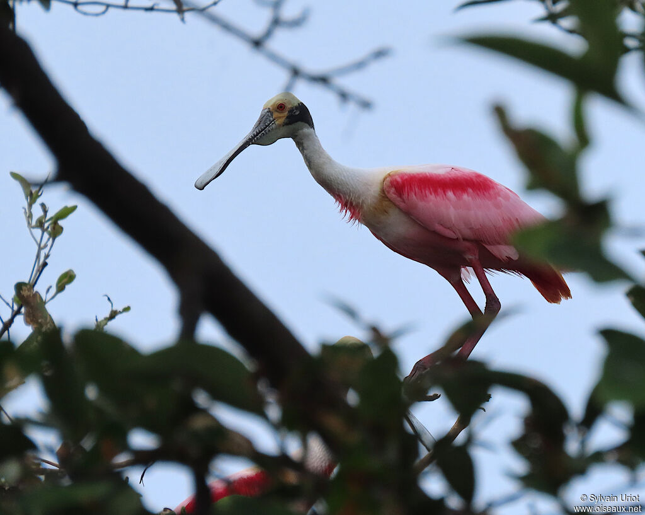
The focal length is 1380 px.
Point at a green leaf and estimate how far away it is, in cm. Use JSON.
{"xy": [553, 62], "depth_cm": 78.4}
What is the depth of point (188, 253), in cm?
84.3
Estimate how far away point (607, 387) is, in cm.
79.6
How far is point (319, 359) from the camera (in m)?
0.82
